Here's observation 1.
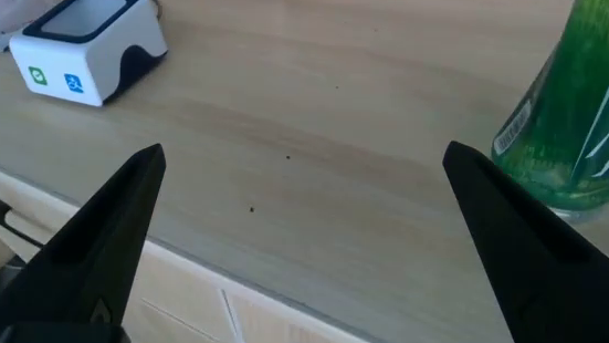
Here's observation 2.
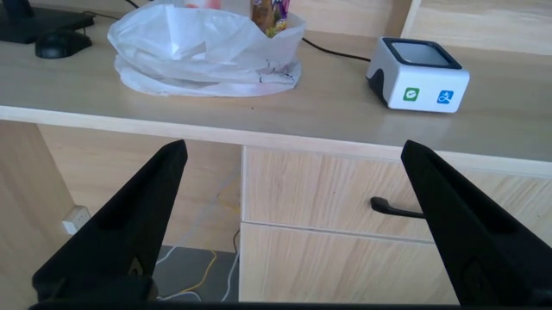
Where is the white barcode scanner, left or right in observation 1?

left

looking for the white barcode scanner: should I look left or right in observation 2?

right

